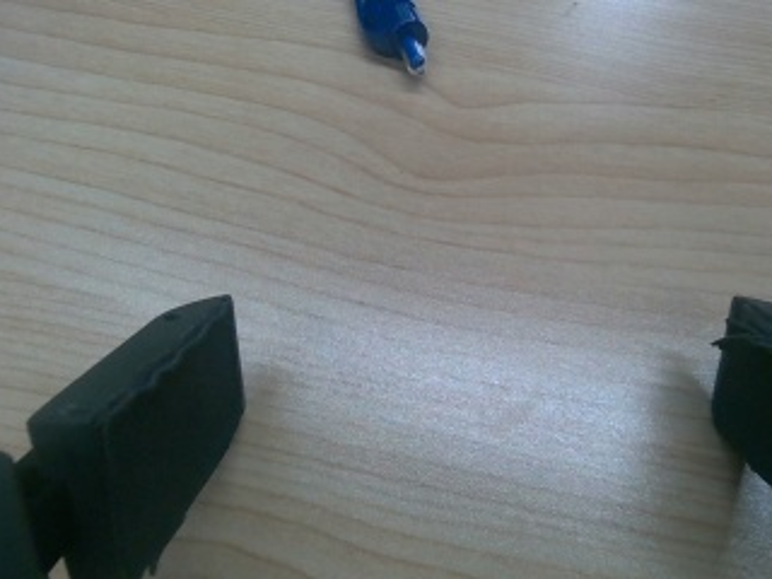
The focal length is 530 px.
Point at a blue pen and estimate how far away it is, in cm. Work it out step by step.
Pixel: (394, 30)
Edge pixels: (367, 37), (428, 37)
Apparent span = 428 − 367 = 61 px
Real span ≈ 1.7 cm
Depth = focal length × real span / apparent span = 530 × 1.7 / 61 = 14.8 cm
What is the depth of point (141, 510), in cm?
6.2
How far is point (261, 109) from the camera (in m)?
0.136
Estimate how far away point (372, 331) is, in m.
0.109
